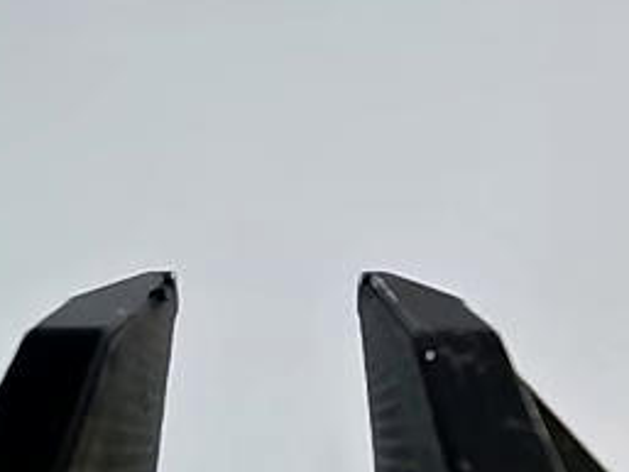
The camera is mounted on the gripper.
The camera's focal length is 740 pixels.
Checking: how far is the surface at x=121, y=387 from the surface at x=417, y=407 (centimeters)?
2.9 centimeters.

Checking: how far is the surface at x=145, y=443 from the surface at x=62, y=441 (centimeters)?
2.0 centimeters.

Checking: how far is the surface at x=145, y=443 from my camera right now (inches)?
3.2 inches.

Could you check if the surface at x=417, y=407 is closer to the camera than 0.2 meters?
Yes.

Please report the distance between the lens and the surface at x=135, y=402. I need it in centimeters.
7.7 centimeters.

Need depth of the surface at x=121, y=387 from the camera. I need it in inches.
2.8 inches.

